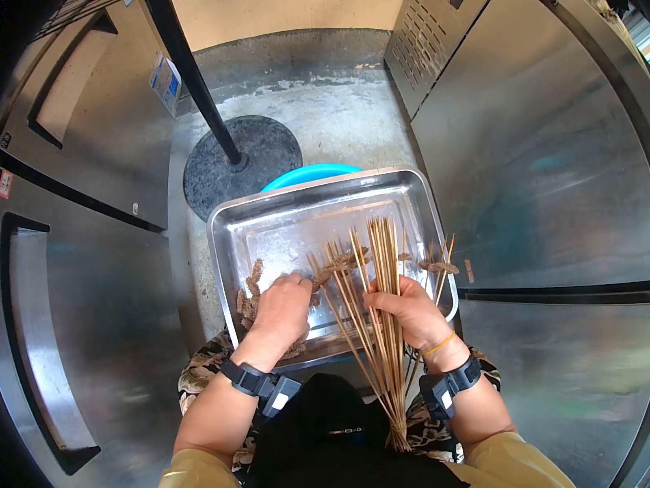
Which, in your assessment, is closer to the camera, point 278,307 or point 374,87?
point 278,307

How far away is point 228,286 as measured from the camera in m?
0.391

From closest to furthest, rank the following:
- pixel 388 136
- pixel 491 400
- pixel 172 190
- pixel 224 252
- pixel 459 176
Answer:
pixel 491 400, pixel 224 252, pixel 459 176, pixel 172 190, pixel 388 136

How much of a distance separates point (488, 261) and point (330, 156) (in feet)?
1.979

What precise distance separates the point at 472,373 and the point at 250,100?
1.075 m

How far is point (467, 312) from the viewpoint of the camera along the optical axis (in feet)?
2.089

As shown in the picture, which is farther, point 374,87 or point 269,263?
point 374,87

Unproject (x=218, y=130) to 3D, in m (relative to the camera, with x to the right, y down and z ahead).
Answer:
(-0.279, -0.289, 0.554)

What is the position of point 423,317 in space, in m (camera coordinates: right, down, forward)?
(0.114, 0.086, 0.267)

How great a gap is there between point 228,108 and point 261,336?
0.894m

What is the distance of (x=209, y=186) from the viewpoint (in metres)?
0.738

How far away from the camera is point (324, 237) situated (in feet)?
1.420

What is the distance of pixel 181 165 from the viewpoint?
77.2 cm

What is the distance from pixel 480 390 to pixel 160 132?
90.5 centimetres

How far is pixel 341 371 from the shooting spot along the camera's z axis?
2.190ft

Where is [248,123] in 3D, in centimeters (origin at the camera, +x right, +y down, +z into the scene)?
(-28.0, -42.7, 78.7)

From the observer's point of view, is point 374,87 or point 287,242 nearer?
point 287,242

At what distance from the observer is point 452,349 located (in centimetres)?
25.2

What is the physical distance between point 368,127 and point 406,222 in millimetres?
584

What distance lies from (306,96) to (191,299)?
849 millimetres

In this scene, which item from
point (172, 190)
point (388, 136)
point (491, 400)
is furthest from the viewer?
point (388, 136)

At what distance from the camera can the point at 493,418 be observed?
0.209m

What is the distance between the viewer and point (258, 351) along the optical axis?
278mm
